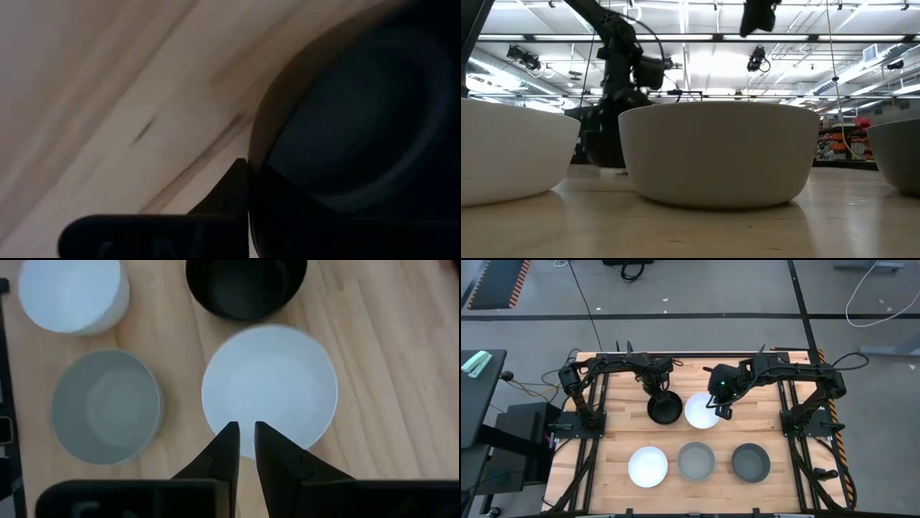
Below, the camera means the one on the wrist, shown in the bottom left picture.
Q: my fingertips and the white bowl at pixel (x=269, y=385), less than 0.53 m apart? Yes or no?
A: yes
